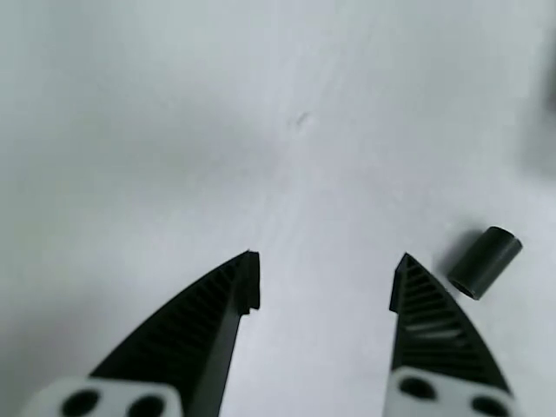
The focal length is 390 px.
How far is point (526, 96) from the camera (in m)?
0.198
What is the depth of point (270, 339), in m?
0.192
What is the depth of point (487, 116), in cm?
19.8
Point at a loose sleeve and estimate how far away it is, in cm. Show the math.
Location: (486, 263)
Edge pixels: (460, 290), (509, 232)
Span in pixels = sqrt((509 - 460)^2 + (290 - 232)^2) = 76 px
Actual span: about 3.5 cm
Depth = focal length * actual span / span in pixels = 390 * 3.5 / 76 = 18.0 cm
